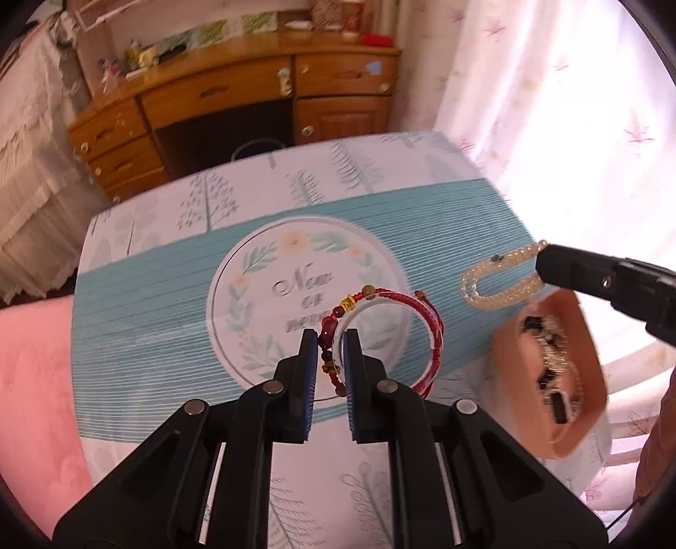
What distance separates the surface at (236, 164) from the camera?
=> That's 0.349 meters.
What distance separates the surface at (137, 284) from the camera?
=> That's 0.247 meters.
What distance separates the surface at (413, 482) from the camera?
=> That's 0.040 meters.
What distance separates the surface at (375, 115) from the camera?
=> That's 0.804 meters.
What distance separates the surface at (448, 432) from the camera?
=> That's 0.059 meters.
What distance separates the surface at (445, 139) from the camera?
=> That's 0.408 meters.
